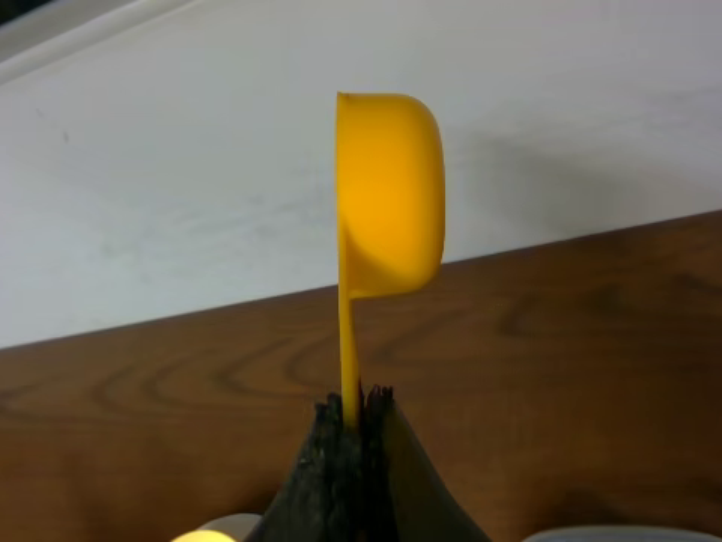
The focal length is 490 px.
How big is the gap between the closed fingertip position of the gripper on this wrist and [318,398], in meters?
0.44

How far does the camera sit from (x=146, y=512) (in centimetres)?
51.2

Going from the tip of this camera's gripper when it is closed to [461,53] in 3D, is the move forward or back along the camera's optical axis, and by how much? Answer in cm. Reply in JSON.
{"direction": "forward", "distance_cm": 27.8}

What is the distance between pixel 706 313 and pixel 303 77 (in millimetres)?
406

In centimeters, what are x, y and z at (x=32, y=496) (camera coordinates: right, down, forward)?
(-39.9, 27.3, 57.5)

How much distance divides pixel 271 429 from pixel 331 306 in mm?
157

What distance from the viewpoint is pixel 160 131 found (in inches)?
16.93

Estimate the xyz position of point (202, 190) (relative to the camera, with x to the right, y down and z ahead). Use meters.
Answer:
(-0.160, -0.081, 0.484)

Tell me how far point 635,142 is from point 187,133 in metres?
0.40

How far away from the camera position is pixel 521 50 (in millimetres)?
371

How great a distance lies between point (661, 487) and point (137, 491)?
0.51 metres

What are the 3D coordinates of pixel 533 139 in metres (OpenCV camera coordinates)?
(0.152, -0.116, 0.434)

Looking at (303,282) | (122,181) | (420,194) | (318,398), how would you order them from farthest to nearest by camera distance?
(303,282) → (318,398) → (122,181) → (420,194)

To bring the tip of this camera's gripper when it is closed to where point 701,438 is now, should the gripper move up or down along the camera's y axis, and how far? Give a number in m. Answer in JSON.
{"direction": "down", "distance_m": 0.097}

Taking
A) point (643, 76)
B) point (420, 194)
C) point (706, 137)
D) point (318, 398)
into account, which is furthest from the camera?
point (318, 398)

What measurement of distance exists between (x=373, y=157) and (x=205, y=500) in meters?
0.50

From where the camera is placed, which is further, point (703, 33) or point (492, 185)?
point (492, 185)

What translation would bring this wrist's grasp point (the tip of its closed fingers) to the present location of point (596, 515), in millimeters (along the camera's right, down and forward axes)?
(185, 155, 287)

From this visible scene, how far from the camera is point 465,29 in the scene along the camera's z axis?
1.178 feet

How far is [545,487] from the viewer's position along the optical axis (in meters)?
0.41

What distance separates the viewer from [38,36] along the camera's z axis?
0.37 m

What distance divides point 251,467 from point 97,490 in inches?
7.94

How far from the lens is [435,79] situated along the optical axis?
390mm

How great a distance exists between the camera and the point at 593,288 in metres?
0.49

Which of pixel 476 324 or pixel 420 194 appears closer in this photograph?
pixel 420 194

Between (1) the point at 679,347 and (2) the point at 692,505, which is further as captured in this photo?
(1) the point at 679,347

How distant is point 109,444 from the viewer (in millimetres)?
581
